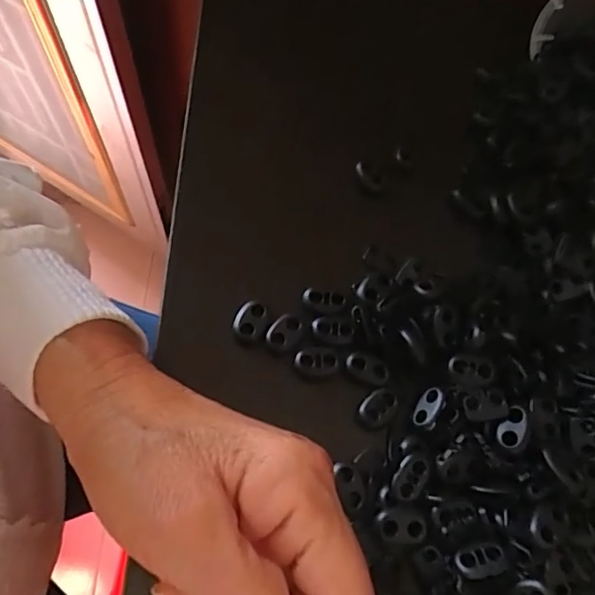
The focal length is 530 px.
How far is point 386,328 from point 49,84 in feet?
1.973

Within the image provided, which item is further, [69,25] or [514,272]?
[69,25]

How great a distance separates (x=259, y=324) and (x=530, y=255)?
0.463 feet

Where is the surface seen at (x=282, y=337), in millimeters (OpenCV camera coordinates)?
(-7, 18, 241)

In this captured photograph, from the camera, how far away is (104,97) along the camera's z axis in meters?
0.592

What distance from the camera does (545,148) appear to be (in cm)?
28.7

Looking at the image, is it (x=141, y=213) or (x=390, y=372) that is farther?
(x=141, y=213)

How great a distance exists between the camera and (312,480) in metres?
0.159

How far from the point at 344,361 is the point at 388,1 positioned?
0.800 feet

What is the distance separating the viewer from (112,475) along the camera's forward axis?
0.156 meters

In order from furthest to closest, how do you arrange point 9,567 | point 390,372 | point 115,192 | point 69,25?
1. point 115,192
2. point 69,25
3. point 9,567
4. point 390,372

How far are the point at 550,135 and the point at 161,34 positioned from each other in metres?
0.488

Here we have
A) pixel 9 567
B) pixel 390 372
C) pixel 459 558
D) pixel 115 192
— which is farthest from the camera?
pixel 115 192

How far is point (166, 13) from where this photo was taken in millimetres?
575

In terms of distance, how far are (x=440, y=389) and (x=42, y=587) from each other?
0.967ft

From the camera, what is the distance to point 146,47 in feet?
2.120

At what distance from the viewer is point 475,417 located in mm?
225

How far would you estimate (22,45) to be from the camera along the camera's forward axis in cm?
61.0

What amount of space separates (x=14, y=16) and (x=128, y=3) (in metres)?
0.120

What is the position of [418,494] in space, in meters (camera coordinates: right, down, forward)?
(0.049, 0.081, 0.215)

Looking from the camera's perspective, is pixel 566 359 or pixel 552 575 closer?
pixel 552 575

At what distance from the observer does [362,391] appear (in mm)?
242

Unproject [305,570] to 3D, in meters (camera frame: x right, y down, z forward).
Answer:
(0.002, 0.080, 0.154)
